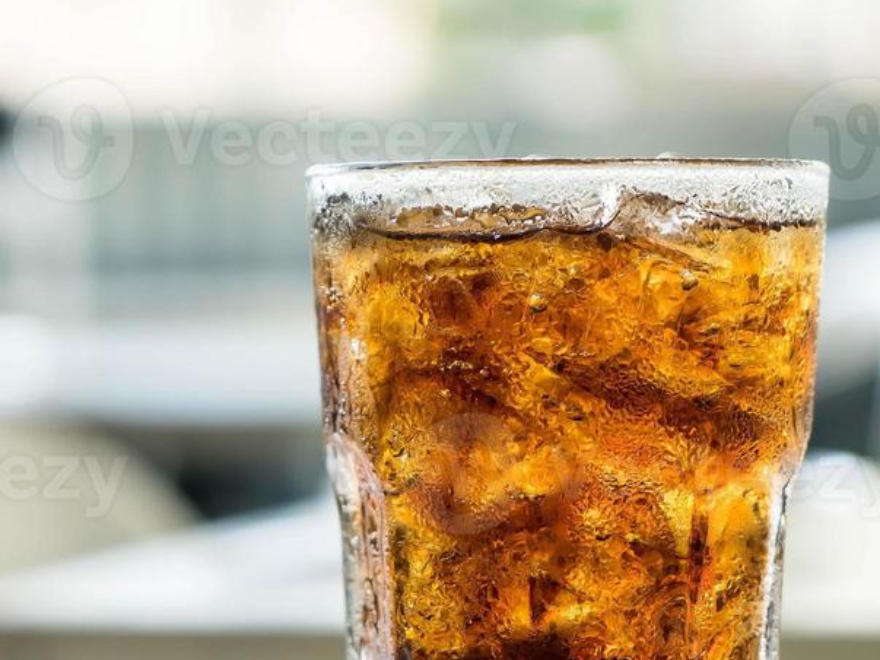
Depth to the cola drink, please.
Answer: The camera sees the cola drink at a depth of 23.1 inches.
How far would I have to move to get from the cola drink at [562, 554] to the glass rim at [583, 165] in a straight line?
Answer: As the crow flies, the cola drink at [562, 554] to the glass rim at [583, 165] is 2.6 inches.
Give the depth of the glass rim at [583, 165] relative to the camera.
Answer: Seen from the camera, the glass rim at [583, 165] lies at a depth of 22.9 inches.
